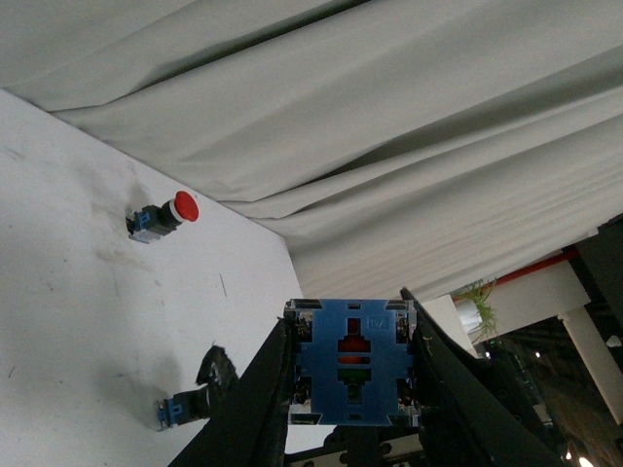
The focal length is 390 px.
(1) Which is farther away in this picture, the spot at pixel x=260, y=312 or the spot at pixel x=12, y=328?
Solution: The spot at pixel x=260, y=312
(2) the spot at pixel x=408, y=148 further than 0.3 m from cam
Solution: Yes
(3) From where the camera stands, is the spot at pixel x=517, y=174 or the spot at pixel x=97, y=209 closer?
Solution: The spot at pixel x=97, y=209
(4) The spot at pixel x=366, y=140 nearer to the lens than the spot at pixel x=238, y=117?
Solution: No
